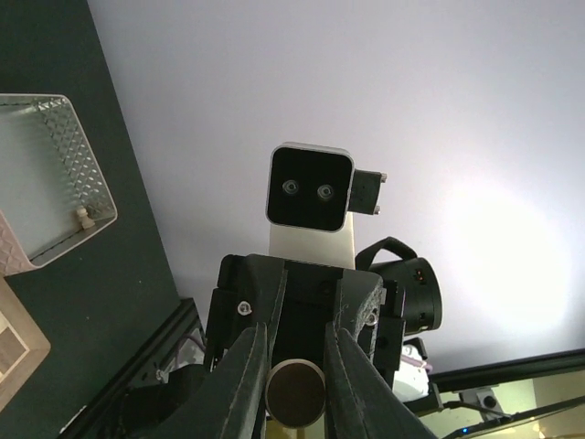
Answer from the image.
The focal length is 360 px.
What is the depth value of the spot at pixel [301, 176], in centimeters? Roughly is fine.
Depth: 18 centimeters.
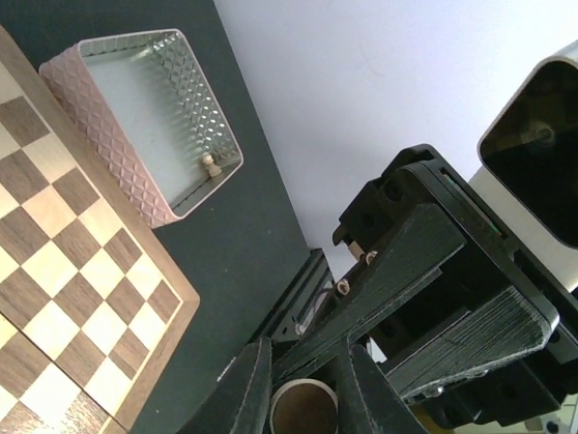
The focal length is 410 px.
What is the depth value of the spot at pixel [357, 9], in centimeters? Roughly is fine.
Depth: 64 centimeters.
